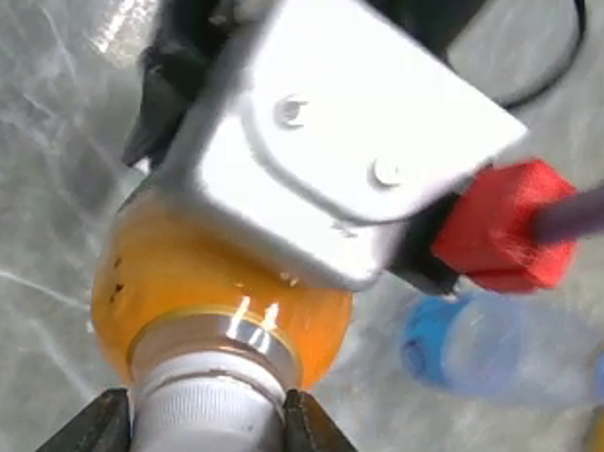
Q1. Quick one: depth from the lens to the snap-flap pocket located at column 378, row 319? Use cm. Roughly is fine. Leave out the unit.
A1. can't see any snap-flap pocket

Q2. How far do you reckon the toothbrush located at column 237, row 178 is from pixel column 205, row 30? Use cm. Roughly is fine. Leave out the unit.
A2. not in the image

